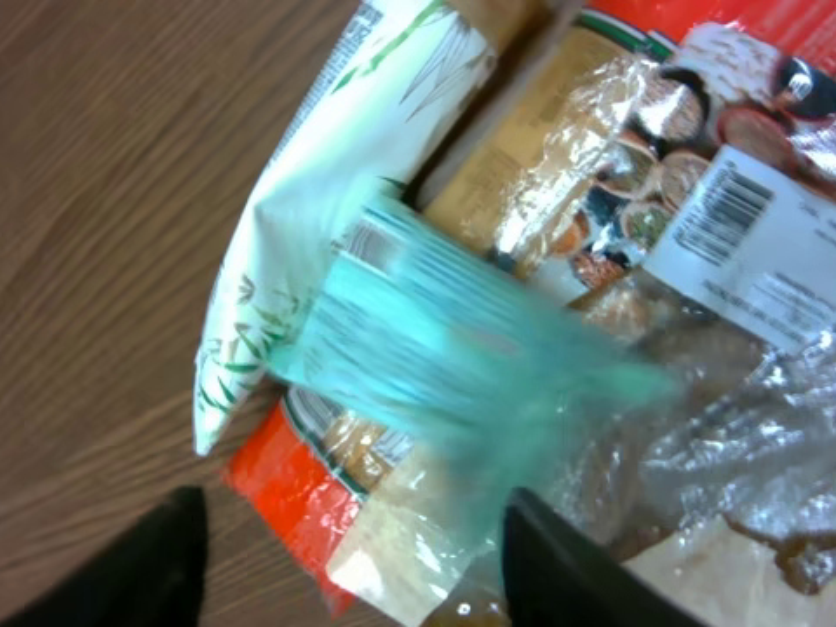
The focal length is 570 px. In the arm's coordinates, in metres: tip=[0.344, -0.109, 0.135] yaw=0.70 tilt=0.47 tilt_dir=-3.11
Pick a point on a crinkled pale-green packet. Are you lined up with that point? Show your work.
Crinkled pale-green packet: pixel (411, 61)
Spot straight below the gripper: (465, 377)
Gap right in the picture ≈ -0.020 m
Gap up in the picture ≈ 0.100 m
Picture right, in the arm's axes = (cos(yaw), sin(yaw)) = (cos(0.70), sin(0.70)) = (0.765, 0.644)
Picture up, in the arm's axes = (-sin(yaw), cos(yaw)) = (-0.644, 0.765)
Move = gap right · picture right + gap up · picture up = -0.020 · (0.765, 0.644) + 0.100 · (-0.644, 0.765) = (-0.080, 0.064) m
Target = tip + move = (0.344, -0.109) + (-0.080, 0.064) = (0.264, -0.045) m
Distance to move = √((-0.080)² + 0.064²) = 0.102 m
Lined up (within 0.02 m)? 0.102 ≥ 0.02, so no
